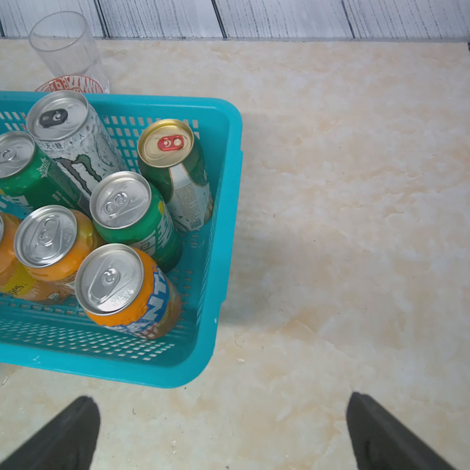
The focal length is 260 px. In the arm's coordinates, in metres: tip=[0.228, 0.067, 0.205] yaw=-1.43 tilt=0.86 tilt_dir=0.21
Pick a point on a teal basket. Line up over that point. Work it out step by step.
Teal basket: pixel (3, 340)
Where the gripper would land: (240, 377)
Offset right in the image ≈ -0.191 m
Offset up in the image ≈ 0.027 m
Image right, in the arm's axes = (cos(yaw), sin(yaw)) = (cos(-1.43), sin(-1.43)) = (0.140, -0.990)
Image up, in the arm's axes = (-sin(yaw), cos(yaw)) = (0.990, 0.140)
Move = offset right × image right + offset up × image up = -0.191 × (0.140, -0.990) + 0.027 × (0.990, 0.140) = (0.000, 0.193) m
New position = tip + move = (0.228, 0.067) + (0.000, 0.193) = (0.228, 0.260) m
Distance to move = √(0.000² + 0.193²) = 0.193 m
Lined up before the move (within 0.02 m)? 0.193 ≥ 0.02, so no
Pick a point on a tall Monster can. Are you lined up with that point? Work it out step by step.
Tall Monster can: pixel (65, 126)
Where the gripper would land: (240, 377)
Offset right in the image ≈ -0.137 m
Offset up in the image ≈ 0.179 m
Image right, in the arm's axes = (cos(yaw), sin(yaw)) = (cos(-1.43), sin(-1.43)) = (0.140, -0.990)
Image up, in the arm's axes = (-sin(yaw), cos(yaw)) = (0.990, 0.140)
Move = offset right × image right + offset up × image up = -0.137 × (0.140, -0.990) + 0.179 × (0.990, 0.140) = (0.158, 0.161) m
New position = tip + move = (0.228, 0.067) + (0.158, 0.161) = (0.386, 0.228) m
Distance to move = √(0.158² + 0.161²) = 0.226 m
Lined up (within 0.02 m)? 0.226 ≥ 0.02, so no
